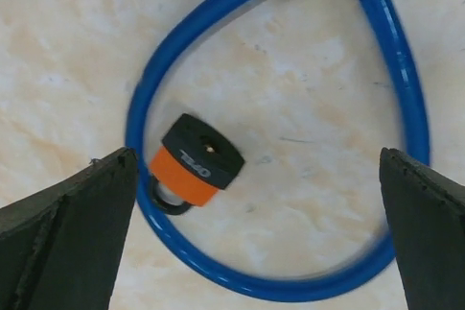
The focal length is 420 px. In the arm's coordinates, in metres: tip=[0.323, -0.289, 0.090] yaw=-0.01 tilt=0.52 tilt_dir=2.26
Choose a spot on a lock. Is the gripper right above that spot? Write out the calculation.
Lock: at (196, 164)
Going straight down, the gripper lands at: (308, 81)
Offset right in the picture ≈ -0.053 m
Offset up in the picture ≈ -0.046 m
Picture right, in the arm's axes = (cos(yaw), sin(yaw)) = (cos(-0.01), sin(-0.01)) = (1.000, -0.010)
Picture up, in the arm's axes = (-sin(yaw), cos(yaw)) = (0.010, 1.000)
Move = offset right * picture right + offset up * picture up = -0.053 * (1.000, -0.010) + (-0.046) * (0.010, 1.000) = (-0.053, -0.045) m
New position = tip + move = (0.323, -0.289) + (-0.053, -0.045) = (0.270, -0.334) m
Length of the move = sqrt((-0.053)^2 + (-0.045)^2) = 0.070 m
Lined up (within 0.02 m)? 0.070 >= 0.02, so no
